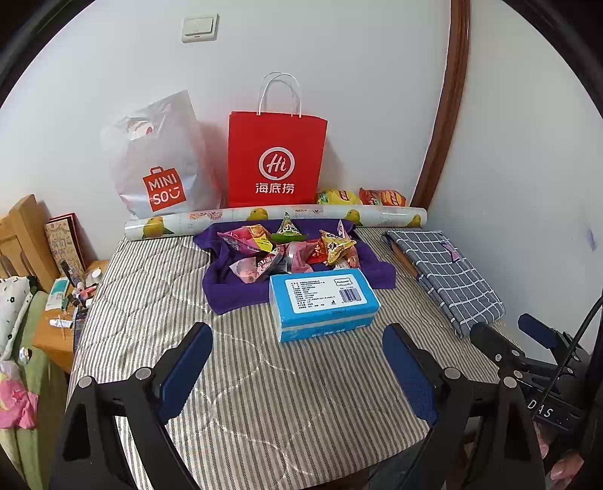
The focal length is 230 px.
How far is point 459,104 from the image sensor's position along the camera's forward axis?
51.0 centimetres

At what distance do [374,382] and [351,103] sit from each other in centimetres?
67.7

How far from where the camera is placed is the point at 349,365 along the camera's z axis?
30.8 cm

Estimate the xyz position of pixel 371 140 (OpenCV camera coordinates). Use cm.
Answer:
(23.5, -38.5, 63.1)

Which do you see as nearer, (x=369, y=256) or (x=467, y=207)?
(x=369, y=256)

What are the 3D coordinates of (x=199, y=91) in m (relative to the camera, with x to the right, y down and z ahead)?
(-0.245, -0.426, 0.422)

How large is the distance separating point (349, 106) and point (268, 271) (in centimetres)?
52.4

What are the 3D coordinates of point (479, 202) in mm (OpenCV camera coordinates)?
(588, -190, 557)

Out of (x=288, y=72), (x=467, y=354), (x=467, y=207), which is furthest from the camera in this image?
(x=467, y=207)

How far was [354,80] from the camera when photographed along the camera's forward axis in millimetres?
487

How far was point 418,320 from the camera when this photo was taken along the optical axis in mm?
386

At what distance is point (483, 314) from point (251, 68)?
0.798m

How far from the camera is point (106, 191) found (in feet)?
1.640

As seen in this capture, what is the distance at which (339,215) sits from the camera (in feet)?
1.902

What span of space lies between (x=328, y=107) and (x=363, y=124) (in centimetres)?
12.6

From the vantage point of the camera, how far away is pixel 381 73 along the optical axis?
478 millimetres

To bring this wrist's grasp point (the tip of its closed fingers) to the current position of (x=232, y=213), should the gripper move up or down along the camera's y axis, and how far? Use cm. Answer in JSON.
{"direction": "up", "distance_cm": 14.4}

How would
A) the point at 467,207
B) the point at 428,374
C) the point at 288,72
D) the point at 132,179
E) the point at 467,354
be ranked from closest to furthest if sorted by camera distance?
the point at 428,374
the point at 467,354
the point at 132,179
the point at 288,72
the point at 467,207

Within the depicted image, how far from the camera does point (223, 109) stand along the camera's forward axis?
475mm

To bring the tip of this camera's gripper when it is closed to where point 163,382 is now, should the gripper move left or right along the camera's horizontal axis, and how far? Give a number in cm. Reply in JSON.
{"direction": "left", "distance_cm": 4.8}

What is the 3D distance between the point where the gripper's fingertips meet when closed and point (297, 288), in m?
0.208

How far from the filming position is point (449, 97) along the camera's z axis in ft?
1.678

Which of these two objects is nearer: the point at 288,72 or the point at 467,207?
the point at 288,72

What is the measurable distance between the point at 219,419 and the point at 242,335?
0.135m

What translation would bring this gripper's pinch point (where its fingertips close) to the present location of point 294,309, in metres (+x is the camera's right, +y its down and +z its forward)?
(-0.004, 0.029, 0.178)

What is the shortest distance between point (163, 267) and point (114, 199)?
0.370 metres

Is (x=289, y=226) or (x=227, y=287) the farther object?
(x=289, y=226)
